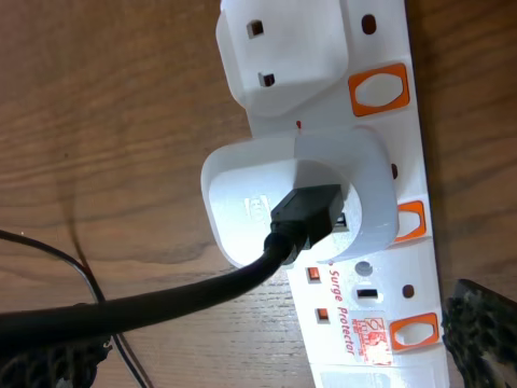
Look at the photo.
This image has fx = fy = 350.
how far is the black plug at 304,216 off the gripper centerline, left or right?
right by 1.1 centimeters
